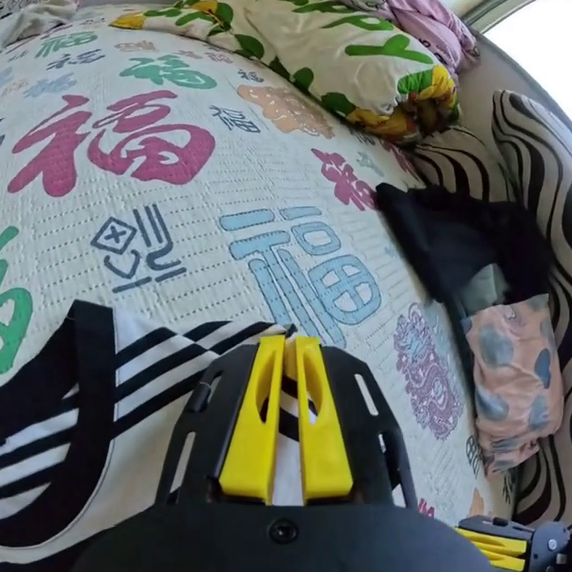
Tell me which of the spot at pixel (437, 384) and the bedspread at (123, 185) sits nearer to the lens.
Answer: the bedspread at (123, 185)
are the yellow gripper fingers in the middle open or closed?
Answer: closed or nearly closed
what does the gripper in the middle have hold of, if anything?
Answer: it looks like it's at the striped black and white garment, but it's hard to tell if it's actually gripping it.
Determine whether the spot at pixel (408, 289) is positioned farther from the camera than the spot at pixel (113, 208).
Answer: yes
So is the spot at pixel (202, 149) further from the camera than 30 cm, would you say?
Answer: no
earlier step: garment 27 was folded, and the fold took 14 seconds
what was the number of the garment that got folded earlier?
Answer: it was garment 27.
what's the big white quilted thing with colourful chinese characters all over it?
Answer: a bedspread
